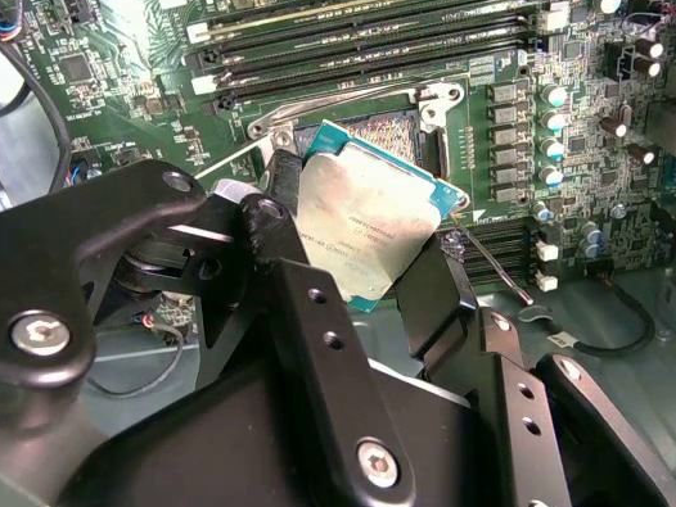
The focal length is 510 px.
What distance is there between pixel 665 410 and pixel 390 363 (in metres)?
0.12

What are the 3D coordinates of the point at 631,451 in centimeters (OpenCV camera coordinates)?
(5.3, 3.6, 9.3)

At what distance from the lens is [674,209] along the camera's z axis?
0.25 metres

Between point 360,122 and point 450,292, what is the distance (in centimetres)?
13.3

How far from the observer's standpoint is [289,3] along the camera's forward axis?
0.21m

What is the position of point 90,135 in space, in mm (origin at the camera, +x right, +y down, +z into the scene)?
(-120, -58, 242)

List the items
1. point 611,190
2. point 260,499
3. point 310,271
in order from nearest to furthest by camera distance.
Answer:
point 260,499, point 310,271, point 611,190

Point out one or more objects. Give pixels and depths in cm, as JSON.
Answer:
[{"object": "cpu", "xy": [369, 217], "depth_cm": 14.0}]

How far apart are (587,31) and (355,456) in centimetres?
22.8

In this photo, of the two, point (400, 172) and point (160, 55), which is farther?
point (160, 55)

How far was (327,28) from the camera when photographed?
0.22 metres

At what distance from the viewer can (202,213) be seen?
4.37 inches

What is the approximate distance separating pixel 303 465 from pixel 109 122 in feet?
0.73

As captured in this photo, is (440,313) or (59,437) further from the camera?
(440,313)

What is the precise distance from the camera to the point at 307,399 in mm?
70

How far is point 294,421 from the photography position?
7.1 centimetres

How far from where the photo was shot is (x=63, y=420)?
0.06 metres

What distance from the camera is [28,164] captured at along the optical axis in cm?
26.2
